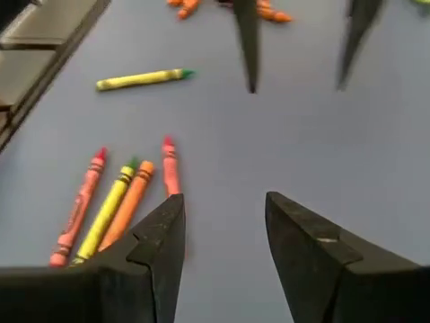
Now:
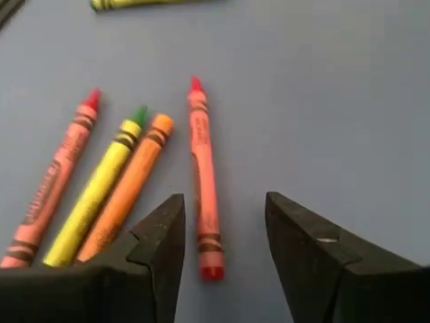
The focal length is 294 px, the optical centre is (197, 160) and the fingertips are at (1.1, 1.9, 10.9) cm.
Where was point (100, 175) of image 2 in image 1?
[110, 201]
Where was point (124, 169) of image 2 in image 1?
[124, 197]
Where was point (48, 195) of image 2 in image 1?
[76, 216]
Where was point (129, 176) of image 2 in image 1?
[128, 201]
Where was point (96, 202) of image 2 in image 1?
[108, 218]
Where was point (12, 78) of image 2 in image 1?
[44, 142]
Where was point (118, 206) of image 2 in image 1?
[121, 220]
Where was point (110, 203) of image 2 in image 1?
[116, 219]
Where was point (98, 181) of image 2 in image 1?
[108, 204]
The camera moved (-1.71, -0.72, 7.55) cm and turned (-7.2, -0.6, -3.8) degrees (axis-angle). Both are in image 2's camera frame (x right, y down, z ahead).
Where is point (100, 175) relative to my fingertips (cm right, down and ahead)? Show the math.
In image 1: (110, 201)
Lens distortion: small
Corrected for the turn = (110, 201) rotated by (7.2, 0.6, 3.8) degrees = (113, 158)
Shift in y = 158 - 175 = -17 px
Pixels from centre = 158 - 160 = -2 px
Depth = (focal length * move down - pixels from centre * move ahead) / shift = (294 * (-0.72) - (-2) * 7.55) / (-17) = (-211.68 - (-15.1)) / (-17) = -196.58 / (-17) = 11.6 cm
Right of the camera = (x - centre x) * depth / focal length = (100 - 197) * 11.6 / 294 = -3.8 cm
Down from the camera = (y - centre y) * depth / focal length = (175 - 160) * 11.6 / 294 = 0.6 cm
From the fingertips = (right, down, depth) - fingertips = (-3.8, 0.6, 11.6) - (1.1, 1.9, 10.9) = (-4.9, -1.3, 0.7) cm
Is that point where the fingertips would close? maybe
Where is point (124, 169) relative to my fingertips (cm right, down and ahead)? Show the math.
In image 1: (124, 197)
Lens distortion: small
Corrected for the turn = (124, 197) rotated by (7.2, 0.6, 3.8) degrees = (127, 155)
Shift in y = 155 - 169 = -14 px
Pixels from centre = 155 - 160 = -5 px
Depth = (focal length * move down - pixels from centre * move ahead) / shift = (294 * (-0.72) - (-5) * 7.55) / (-14) = (-211.68 - (-37.75)) / (-14) = -173.93 / (-14) = 12.4 cm
Right of the camera = (x - centre x) * depth / focal length = (124 - 197) * 12.4 / 294 = -3.1 cm
Down from the camera = (y - centre y) * depth / focal length = (169 - 160) * 12.4 / 294 = 0.4 cm
From the fingertips = (right, down, depth) - fingertips = (-3.1, 0.4, 12.4) - (1.1, 1.9, 10.9) = (-4.2, -1.5, 1.5) cm
Is that point where the fingertips would close? no
